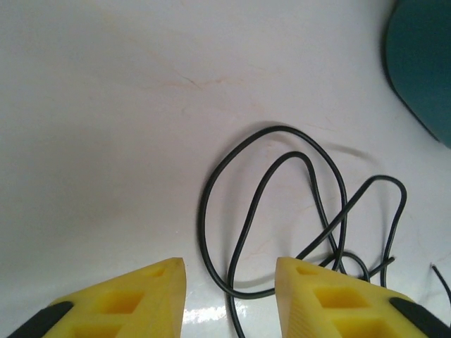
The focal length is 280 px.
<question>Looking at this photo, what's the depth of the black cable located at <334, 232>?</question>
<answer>approximately 174 millimeters</answer>
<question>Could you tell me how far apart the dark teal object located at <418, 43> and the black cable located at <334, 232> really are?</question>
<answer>approximately 123 millimeters</answer>
